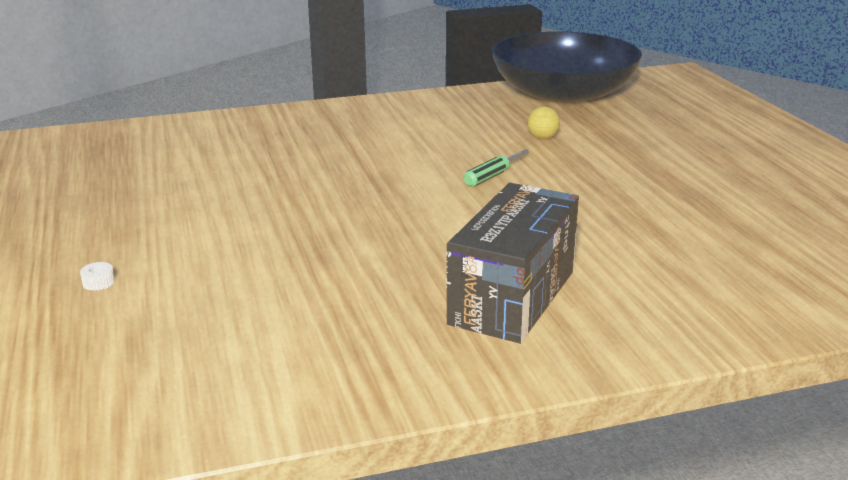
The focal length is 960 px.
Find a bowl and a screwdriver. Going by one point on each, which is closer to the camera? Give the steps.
Bowl: at (566, 58), depth ≈ 134.4 cm
Screwdriver: at (490, 169), depth ≈ 101.7 cm
Comparison: 101.7 < 134.4
Answer: screwdriver
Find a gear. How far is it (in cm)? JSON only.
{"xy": [97, 276], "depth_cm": 81.7}
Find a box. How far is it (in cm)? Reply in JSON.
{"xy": [511, 261], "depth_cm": 71.4}
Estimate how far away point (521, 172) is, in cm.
104.4
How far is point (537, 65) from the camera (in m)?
1.336
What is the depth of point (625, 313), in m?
0.783
